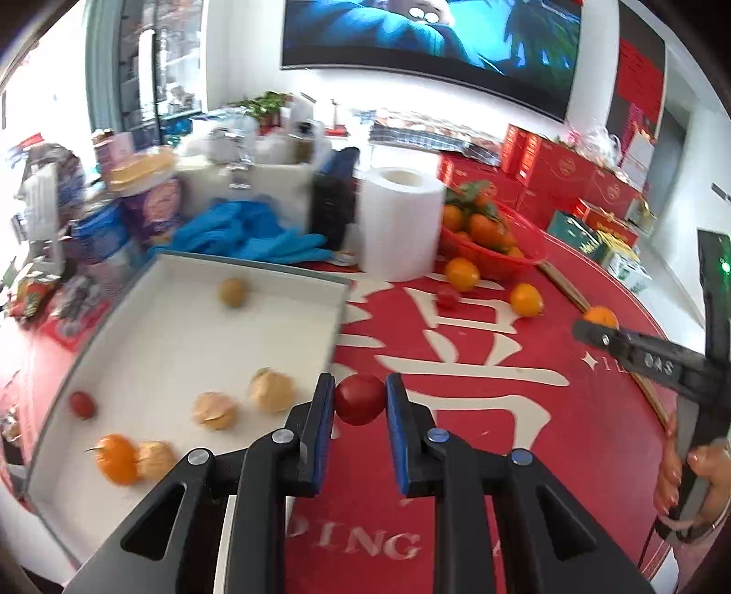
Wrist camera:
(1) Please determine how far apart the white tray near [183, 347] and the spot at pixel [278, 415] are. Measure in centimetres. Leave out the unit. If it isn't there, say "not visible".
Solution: 10.4
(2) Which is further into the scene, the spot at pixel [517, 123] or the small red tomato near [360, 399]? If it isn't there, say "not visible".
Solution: spot at pixel [517, 123]
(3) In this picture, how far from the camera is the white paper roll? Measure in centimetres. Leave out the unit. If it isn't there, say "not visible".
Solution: 23.7
